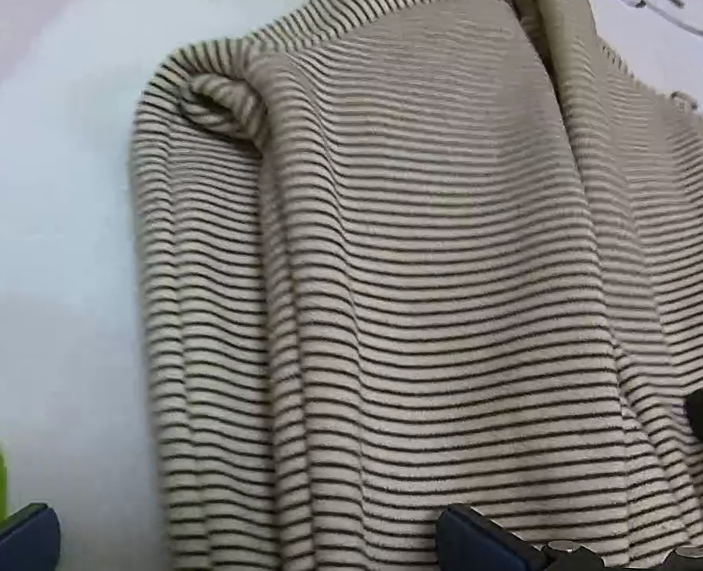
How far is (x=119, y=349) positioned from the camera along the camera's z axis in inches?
6.03

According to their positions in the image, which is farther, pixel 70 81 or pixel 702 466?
pixel 70 81

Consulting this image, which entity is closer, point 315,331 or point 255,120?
point 315,331

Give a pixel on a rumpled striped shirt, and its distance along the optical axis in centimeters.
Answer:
[442,260], 16.3 centimeters

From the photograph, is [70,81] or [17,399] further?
[70,81]

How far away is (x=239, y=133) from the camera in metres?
0.179

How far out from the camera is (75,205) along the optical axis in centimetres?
17.4

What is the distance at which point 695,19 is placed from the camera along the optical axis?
43.2cm

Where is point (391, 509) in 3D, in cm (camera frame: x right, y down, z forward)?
(1.1, 5.4, 13.6)

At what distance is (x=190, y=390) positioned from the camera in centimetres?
14.1

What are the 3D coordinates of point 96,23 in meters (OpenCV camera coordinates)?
(-0.107, -0.121, 0.228)

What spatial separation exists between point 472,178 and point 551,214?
1.03 inches

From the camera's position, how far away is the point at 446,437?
14.8cm

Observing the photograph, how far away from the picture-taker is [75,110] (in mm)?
196

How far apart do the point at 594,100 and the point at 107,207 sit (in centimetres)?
17.7

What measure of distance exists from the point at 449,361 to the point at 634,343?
0.065 metres

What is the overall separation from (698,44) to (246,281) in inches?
18.18

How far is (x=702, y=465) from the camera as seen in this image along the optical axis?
166 millimetres
